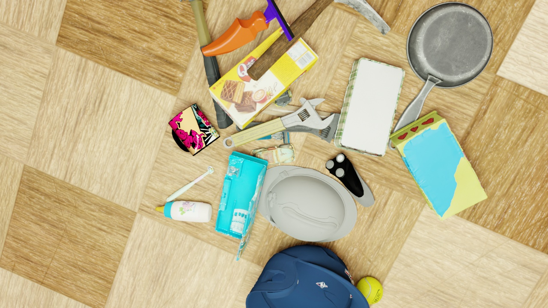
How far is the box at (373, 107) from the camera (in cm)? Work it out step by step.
Edge pixels: (381, 62), (359, 152)
Real span ≈ 20.9 cm
Span in the image = √((381 - 359)² + (152 - 62)²) = 93 px
Focal length ≈ 390 px
Depth = focal length × real span / span in the image = 390 × 20.9 / 93 = 87.6 cm
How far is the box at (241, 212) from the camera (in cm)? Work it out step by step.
Edge pixels: (260, 159), (236, 260)
Real span ≈ 24.6 cm
Span in the image = √((260 - 236)² + (260 - 159)²) = 104 px
Depth = focal length × real span / span in the image = 390 × 24.6 / 104 = 92.2 cm
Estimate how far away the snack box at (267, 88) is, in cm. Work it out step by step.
Edge pixels: (223, 110), (302, 39)
Real span ≈ 23.6 cm
Span in the image = √((302 - 223)² + (110 - 39)²) = 106 px
Depth = focal length × real span / span in the image = 390 × 23.6 / 106 = 86.8 cm
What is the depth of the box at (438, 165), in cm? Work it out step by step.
Edge pixels: (413, 122), (464, 210)
Real span ≈ 23.0 cm
Span in the image = √((464 - 413)² + (210 - 122)²) = 102 px
Depth = focal length × real span / span in the image = 390 × 23.0 / 102 = 87.9 cm
